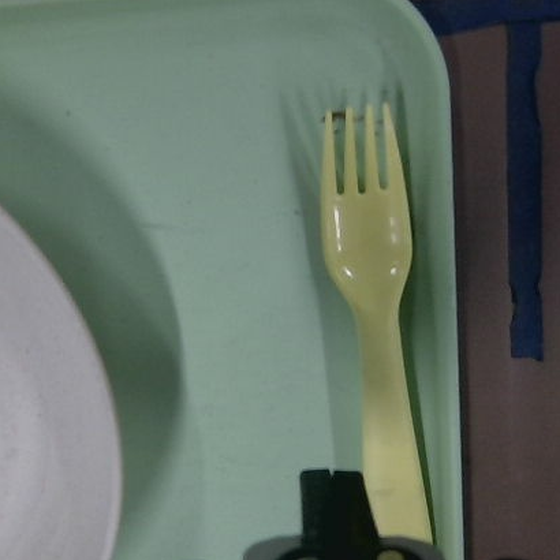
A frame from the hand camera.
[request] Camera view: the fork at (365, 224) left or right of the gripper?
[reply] Right
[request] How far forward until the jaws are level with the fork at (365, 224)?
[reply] Approximately 2.4 centimetres
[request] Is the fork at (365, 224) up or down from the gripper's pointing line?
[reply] Up
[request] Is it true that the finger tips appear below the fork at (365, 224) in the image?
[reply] Yes
